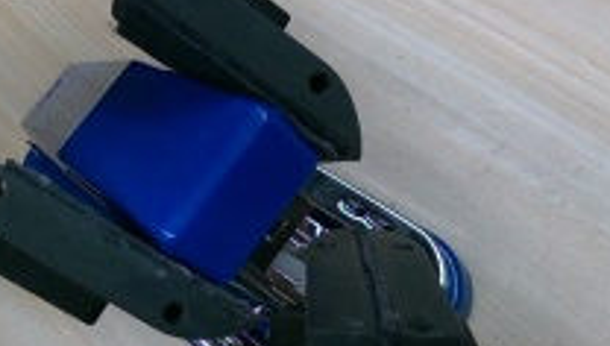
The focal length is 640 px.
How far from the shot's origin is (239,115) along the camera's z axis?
0.260 feet

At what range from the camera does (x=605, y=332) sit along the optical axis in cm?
14.3

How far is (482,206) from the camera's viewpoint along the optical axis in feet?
0.54

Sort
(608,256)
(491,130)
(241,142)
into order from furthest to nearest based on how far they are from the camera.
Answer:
(491,130) > (608,256) > (241,142)

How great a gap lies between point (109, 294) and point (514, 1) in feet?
0.52

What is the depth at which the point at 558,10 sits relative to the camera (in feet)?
0.61

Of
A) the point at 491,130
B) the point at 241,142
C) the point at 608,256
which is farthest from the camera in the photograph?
the point at 491,130

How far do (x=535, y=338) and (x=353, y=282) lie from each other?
84 millimetres

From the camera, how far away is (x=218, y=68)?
8.6 cm

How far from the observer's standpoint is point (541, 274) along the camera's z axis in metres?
0.15

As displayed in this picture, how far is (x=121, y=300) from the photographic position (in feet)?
0.25

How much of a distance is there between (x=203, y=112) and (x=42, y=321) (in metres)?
0.13

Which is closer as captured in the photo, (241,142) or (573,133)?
(241,142)

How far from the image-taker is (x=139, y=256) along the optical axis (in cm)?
7.7

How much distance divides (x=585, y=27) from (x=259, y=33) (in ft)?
0.43

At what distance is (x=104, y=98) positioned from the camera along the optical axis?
0.11 metres

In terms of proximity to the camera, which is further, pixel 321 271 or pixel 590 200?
pixel 590 200

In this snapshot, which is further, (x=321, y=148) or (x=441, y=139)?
(x=441, y=139)

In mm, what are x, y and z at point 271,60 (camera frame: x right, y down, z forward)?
(-4, -14, 84)

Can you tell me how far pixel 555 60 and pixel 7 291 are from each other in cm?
17.2

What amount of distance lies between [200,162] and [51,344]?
126 millimetres

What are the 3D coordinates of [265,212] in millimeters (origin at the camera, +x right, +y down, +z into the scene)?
(-5, 5, 80)

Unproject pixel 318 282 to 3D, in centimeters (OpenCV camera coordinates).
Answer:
(0.2, 1.4, 8.1)
